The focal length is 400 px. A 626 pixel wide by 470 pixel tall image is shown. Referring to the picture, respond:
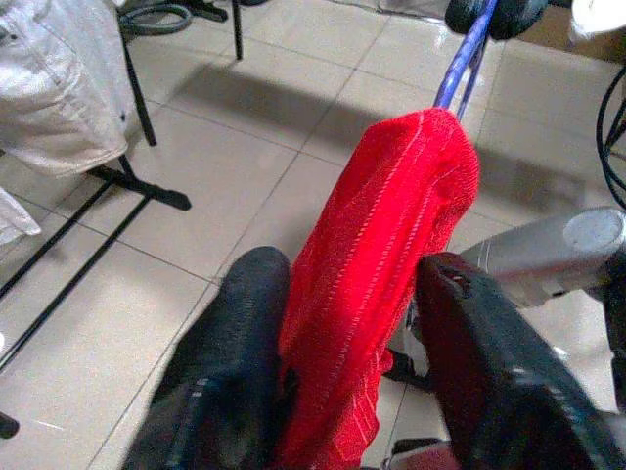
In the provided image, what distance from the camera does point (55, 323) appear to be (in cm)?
93.9

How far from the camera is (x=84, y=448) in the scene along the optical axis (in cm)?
80.7

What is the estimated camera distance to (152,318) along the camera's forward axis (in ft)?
3.13

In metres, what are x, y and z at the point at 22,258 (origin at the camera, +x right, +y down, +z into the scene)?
(-0.765, 0.055, 1.024)

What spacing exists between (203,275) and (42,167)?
0.42m

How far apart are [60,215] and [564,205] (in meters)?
1.53

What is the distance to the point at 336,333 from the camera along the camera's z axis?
78 millimetres

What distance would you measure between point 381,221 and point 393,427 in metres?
0.86

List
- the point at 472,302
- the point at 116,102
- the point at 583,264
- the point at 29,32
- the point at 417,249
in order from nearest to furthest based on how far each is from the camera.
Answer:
the point at 472,302 → the point at 417,249 → the point at 583,264 → the point at 29,32 → the point at 116,102

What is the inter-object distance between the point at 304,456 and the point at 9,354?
1.10 metres

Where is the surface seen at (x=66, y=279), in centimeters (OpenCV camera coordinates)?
(-63.3, 10.6, 99.6)

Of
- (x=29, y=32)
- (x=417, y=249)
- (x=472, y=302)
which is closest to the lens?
(x=472, y=302)

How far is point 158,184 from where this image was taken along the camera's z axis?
3.854 ft

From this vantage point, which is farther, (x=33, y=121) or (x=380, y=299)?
(x=33, y=121)

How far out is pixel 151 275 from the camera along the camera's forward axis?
1.02m

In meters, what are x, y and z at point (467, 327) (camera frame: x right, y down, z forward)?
(0.025, 0.015, 0.067)

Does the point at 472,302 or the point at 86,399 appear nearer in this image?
the point at 472,302

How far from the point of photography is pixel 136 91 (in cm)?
109.8

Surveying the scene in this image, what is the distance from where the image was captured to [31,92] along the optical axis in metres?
0.69

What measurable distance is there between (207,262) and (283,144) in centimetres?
48.3

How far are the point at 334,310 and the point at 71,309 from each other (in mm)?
1074

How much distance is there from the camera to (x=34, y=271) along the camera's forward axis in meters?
1.00

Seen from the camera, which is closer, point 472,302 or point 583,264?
point 472,302
